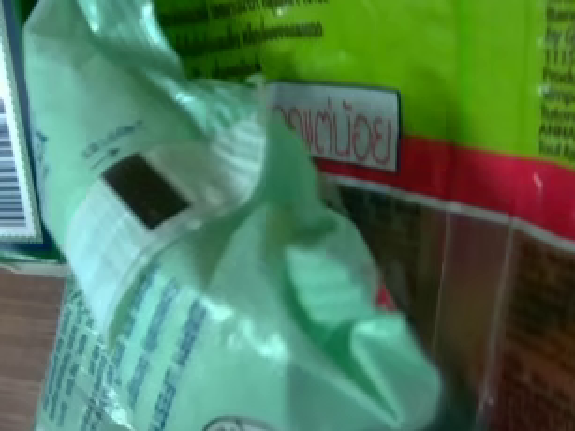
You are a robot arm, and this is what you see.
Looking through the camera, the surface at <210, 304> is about 2.4 in away.
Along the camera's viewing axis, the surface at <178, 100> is 3.0 in out.
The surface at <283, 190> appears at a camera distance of 2.7 in.
